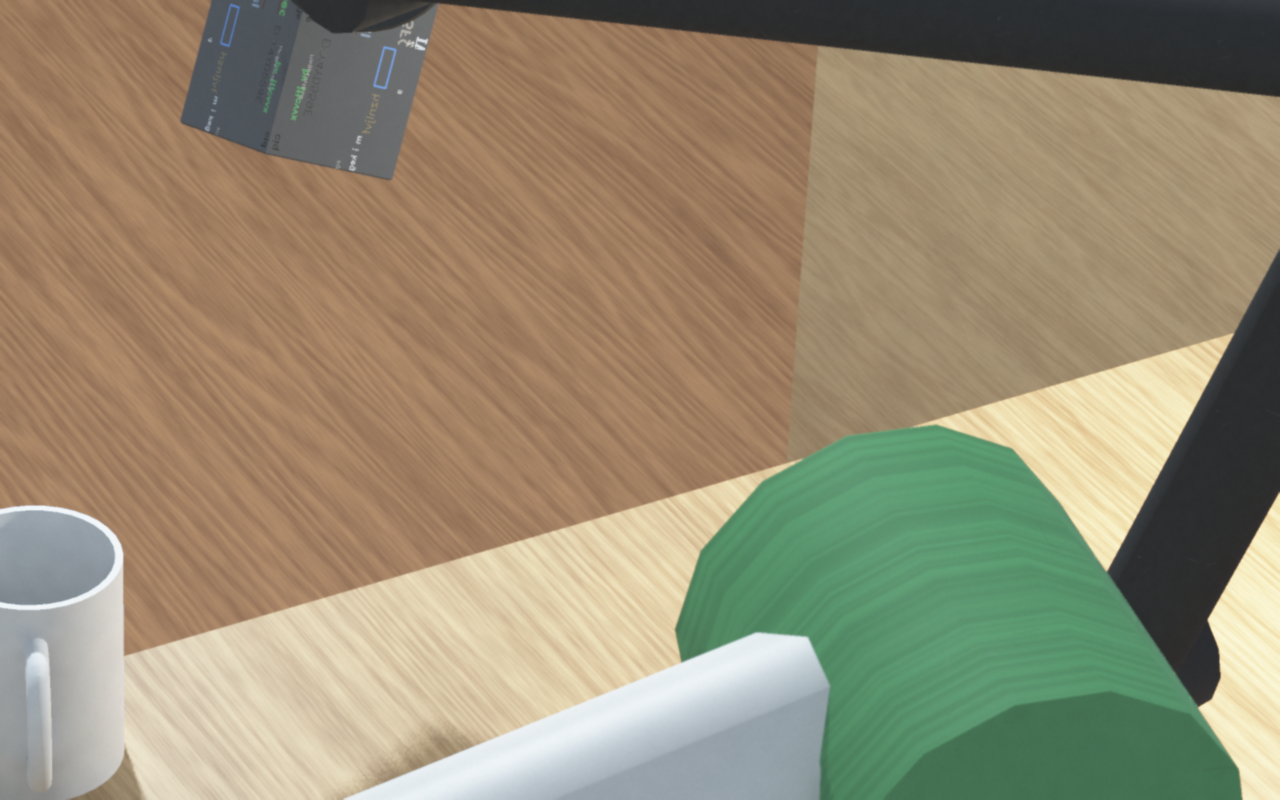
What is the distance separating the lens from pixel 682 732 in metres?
1.23

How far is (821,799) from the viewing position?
4.025 feet

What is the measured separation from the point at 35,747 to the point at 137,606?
70.40 inches

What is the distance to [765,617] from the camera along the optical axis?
4.165 feet

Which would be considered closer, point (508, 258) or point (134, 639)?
point (134, 639)

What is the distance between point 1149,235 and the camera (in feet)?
11.05

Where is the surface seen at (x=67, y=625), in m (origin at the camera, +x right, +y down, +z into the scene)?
(-0.237, 0.093, 2.126)

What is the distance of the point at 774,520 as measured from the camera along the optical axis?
1284 mm

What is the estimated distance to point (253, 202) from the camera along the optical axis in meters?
4.40

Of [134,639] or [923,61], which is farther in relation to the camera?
[134,639]

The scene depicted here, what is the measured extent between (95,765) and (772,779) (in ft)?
3.24

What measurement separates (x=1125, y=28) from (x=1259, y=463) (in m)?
0.18

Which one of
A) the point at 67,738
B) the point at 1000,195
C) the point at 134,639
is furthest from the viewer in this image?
the point at 134,639

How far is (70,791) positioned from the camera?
7.130ft

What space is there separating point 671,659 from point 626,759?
1054mm

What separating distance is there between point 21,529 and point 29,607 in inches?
2.82

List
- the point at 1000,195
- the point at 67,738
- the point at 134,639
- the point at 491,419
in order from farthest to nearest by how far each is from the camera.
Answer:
the point at 491,419
the point at 134,639
the point at 1000,195
the point at 67,738

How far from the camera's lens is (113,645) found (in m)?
2.15

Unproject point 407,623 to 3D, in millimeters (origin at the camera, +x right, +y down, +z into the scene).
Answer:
(-104, 100, 2293)

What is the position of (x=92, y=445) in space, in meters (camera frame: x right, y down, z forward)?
(-0.434, 0.036, 4.073)

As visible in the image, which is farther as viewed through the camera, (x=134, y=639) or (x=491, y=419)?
(x=491, y=419)

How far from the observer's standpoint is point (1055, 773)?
1219 mm

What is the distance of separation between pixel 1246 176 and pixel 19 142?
1.52 metres
